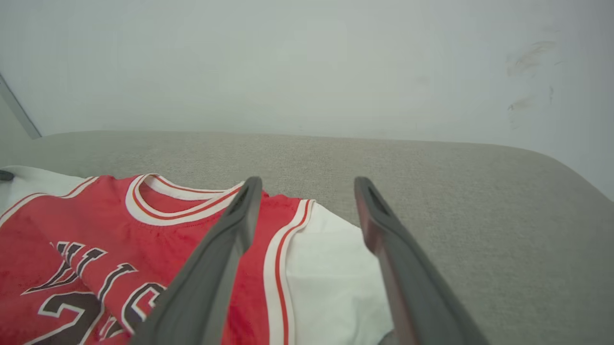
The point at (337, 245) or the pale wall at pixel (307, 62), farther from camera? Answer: pale wall at pixel (307, 62)
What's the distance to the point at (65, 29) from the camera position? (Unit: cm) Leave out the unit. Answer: 56.6
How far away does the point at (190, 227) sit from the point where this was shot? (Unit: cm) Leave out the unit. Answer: 22.9
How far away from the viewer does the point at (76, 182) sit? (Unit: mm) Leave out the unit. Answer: 314
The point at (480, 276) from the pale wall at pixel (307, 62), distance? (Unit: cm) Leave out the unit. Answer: 47.9
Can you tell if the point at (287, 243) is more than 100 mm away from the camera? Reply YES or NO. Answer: YES
